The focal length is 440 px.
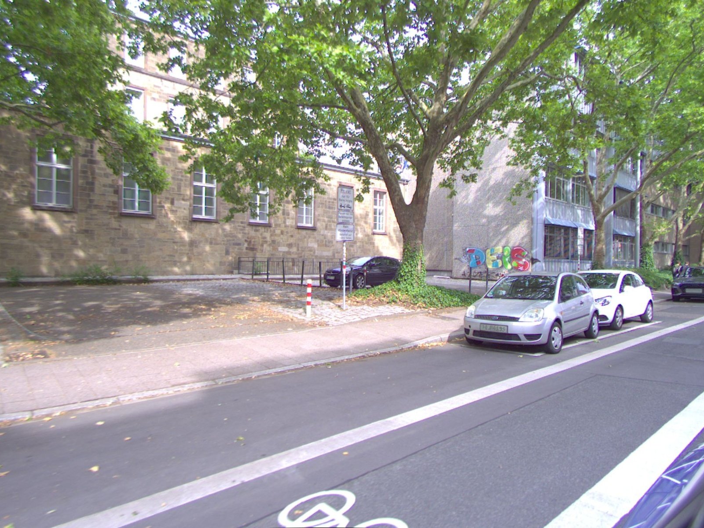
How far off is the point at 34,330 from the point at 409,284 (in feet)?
30.9

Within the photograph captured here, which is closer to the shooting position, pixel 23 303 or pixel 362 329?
pixel 362 329

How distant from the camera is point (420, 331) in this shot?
9.67 metres

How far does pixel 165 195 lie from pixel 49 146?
6.16 meters

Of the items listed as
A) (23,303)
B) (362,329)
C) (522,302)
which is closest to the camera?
(522,302)

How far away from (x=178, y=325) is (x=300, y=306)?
3.84m

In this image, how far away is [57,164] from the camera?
62.5 ft

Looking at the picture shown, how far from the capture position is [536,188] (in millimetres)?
23784

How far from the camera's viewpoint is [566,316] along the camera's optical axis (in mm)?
8371

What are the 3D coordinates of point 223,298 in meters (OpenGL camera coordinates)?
(-4.12, -1.08, -13.78)

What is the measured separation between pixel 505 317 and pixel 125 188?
19.8 m

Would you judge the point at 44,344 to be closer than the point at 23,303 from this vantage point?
Yes

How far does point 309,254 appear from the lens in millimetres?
28859

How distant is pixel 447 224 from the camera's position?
33.1 metres

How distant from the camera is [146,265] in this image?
21.7m

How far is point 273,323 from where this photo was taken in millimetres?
9702

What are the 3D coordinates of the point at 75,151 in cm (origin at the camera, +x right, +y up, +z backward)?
(-1125, 441, -1706)

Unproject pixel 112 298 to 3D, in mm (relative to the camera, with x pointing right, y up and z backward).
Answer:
(-7172, -1009, -12660)

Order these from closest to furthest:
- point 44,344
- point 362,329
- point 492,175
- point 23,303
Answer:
point 44,344 < point 362,329 < point 23,303 < point 492,175

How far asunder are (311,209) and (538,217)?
1453 cm

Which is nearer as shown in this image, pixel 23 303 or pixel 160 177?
pixel 23 303

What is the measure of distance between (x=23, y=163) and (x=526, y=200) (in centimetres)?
2756

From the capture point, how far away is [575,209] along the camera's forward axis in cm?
3123
